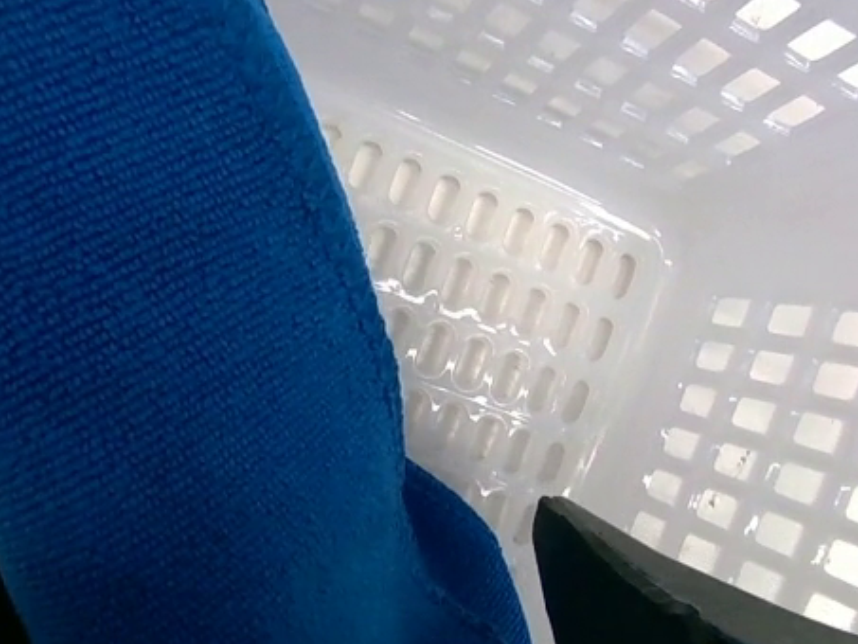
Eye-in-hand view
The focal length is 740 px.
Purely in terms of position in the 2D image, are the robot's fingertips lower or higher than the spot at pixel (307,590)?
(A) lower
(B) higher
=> (B)
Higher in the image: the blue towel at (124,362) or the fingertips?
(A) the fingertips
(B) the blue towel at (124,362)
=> (B)
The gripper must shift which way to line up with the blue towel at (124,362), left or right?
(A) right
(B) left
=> (B)
